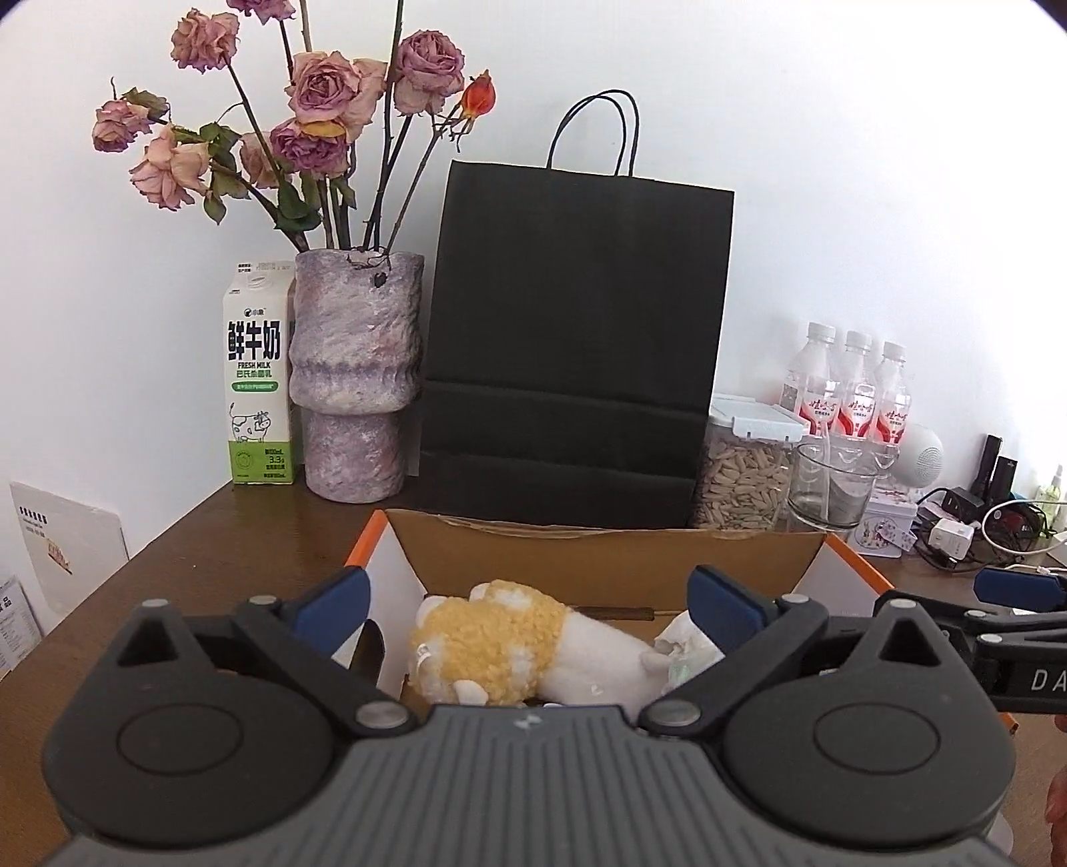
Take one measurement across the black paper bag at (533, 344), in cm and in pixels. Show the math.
Physical span ≈ 25.2 cm
Opposite edges: (429, 333), (714, 365)
Span in the image = √((714 − 429)² + (365 − 333)²) = 287 px
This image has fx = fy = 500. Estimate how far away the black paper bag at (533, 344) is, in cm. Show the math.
Depth = focal length × physical span / span in the image = 500 × 25.2 / 287 = 43.9 cm
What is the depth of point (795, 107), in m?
0.431
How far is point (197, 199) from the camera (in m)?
0.478
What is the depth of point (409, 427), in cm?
50.1
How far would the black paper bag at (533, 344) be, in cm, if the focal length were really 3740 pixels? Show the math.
Depth = focal length × physical span / span in the image = 3740 × 25.2 / 287 = 328.4 cm
